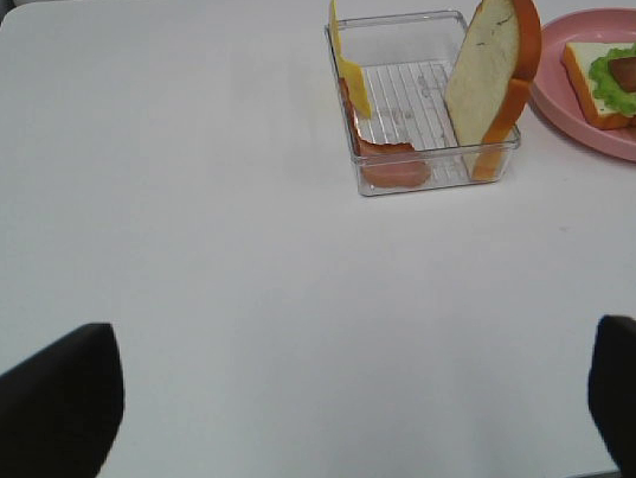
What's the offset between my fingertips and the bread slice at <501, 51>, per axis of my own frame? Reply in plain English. For the tool tip to get to the bread slice at <501, 51>, move it 0.113m right, 0.025m up and 0.343m forward.
